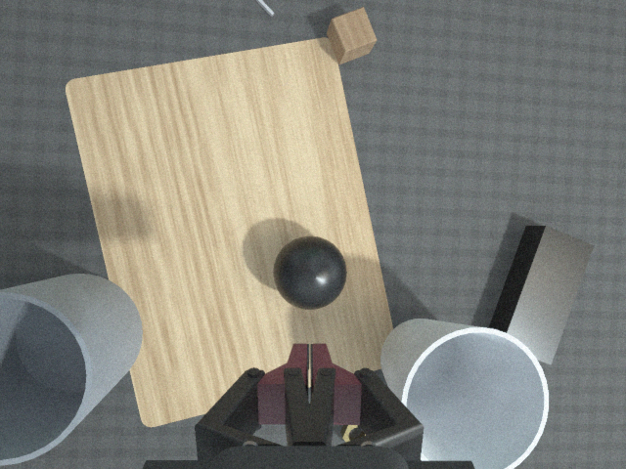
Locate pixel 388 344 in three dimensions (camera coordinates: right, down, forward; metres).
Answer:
(0.058, 0.084, 0.333)

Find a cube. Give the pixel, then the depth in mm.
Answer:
(351,35), 318 mm

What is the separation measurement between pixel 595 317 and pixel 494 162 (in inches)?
6.22

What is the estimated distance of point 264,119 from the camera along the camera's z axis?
337mm

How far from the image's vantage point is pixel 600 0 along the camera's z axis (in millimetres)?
368

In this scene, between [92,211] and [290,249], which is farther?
[92,211]

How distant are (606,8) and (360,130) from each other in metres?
0.238

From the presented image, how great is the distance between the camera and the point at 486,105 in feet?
1.174

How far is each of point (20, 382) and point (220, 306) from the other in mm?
143

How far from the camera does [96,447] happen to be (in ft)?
1.069

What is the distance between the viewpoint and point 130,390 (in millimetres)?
328

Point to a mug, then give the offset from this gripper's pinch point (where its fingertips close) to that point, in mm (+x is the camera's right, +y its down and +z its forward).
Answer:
(57, 359), offset (-184, 35, 126)

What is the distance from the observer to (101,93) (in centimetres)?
32.3

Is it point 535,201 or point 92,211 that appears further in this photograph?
point 535,201

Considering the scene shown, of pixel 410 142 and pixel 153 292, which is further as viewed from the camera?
pixel 410 142

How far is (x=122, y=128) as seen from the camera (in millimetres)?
325

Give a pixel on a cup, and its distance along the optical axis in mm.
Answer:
(468,391), 328 mm

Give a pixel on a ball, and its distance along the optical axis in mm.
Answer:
(310, 273), 289 mm

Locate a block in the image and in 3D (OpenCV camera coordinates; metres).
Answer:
(541, 289), at (0.176, 0.043, 0.337)

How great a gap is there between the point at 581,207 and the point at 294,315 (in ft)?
0.842

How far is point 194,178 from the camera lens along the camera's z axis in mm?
331

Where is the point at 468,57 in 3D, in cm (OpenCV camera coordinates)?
(12.6, -14.4, 35.6)
